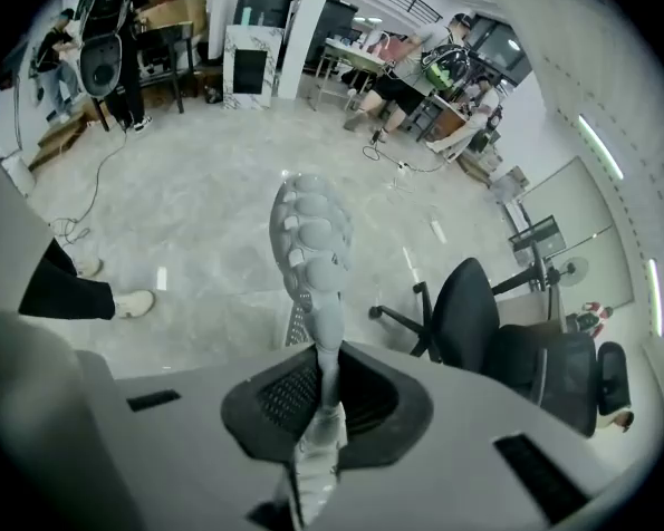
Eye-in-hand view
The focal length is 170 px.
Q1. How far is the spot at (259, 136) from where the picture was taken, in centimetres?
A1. Roughly 108.0 centimetres from the viewpoint.

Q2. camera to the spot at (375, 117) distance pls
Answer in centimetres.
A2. 198.3 centimetres, roughly.

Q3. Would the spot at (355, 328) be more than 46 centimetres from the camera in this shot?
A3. yes

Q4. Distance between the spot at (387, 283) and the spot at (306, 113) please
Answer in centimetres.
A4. ~191.1 centimetres

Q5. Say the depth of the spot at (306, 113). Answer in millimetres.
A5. It's 1425 millimetres away.

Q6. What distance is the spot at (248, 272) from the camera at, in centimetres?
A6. I'd say 74.9 centimetres.

